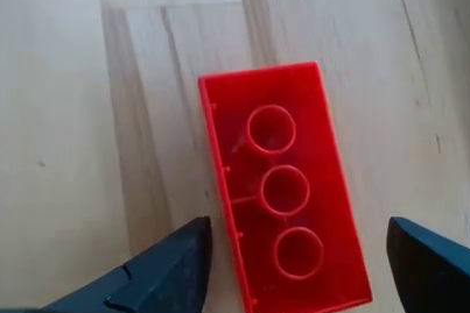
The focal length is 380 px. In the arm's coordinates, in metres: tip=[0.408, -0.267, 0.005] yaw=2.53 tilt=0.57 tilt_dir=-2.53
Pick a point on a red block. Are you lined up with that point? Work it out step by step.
Red block: at (286, 196)
Spot straight below the gripper: (304, 233)
Offset right in the image: about -0.010 m
Offset up in the image: about 0.009 m
Image right, in the arm's axes = (cos(yaw), sin(yaw)) = (cos(2.53), sin(2.53)) = (-0.819, 0.574)
Image up, in the arm's axes = (-sin(yaw), cos(yaw)) = (-0.574, -0.819)
Move = offset right * image right + offset up * image up = -0.010 * (-0.819, 0.574) + 0.009 * (-0.574, -0.819) = (0.003, -0.013) m
New position = tip + move = (0.408, -0.267) + (0.003, -0.013) = (0.411, -0.280) m
Distance to move = sqrt(0.003^2 + (-0.013)^2) = 0.013 m
Lined up (within 0.02 m)? 0.013 < 0.02, so yes
